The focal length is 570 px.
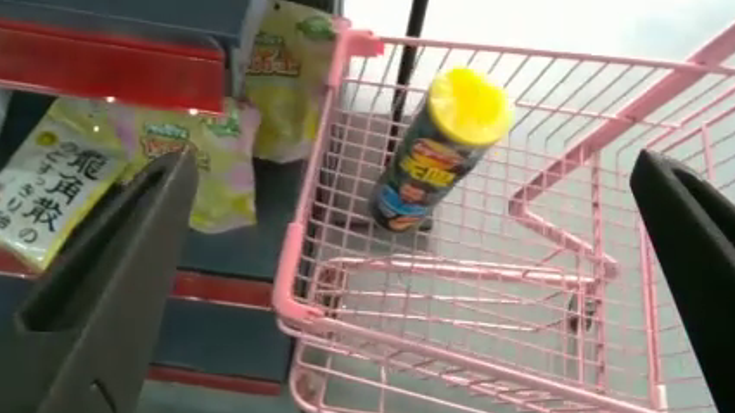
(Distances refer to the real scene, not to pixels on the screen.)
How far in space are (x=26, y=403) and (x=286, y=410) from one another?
1105 mm

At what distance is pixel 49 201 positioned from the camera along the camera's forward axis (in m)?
0.656

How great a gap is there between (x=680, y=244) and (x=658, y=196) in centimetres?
1.2

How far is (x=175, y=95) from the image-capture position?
1.013 ft

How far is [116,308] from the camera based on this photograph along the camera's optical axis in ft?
0.272

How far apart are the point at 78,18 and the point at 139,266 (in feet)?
0.824

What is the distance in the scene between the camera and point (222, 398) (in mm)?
1094

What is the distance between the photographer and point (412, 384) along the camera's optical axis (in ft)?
3.680

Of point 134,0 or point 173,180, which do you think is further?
point 134,0

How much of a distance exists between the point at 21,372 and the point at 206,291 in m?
0.639

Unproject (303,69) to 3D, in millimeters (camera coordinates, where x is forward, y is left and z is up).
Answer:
(639, 73, 155)

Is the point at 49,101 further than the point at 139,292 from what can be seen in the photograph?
Yes

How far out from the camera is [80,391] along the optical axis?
74 mm

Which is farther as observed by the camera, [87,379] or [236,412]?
[236,412]

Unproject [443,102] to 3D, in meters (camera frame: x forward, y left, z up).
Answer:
(0.435, -0.059, 0.080)

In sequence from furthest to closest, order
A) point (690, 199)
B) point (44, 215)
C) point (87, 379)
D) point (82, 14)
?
1. point (44, 215)
2. point (82, 14)
3. point (690, 199)
4. point (87, 379)

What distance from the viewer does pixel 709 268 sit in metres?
0.091

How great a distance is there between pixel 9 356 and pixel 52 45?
272 millimetres

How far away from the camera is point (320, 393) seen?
993 millimetres

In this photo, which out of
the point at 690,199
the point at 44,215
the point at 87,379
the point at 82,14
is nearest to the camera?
the point at 87,379

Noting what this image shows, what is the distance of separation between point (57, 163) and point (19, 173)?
4.3 cm

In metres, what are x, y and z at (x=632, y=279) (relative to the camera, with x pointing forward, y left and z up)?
(1.266, -0.588, -0.162)

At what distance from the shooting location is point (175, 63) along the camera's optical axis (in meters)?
0.295
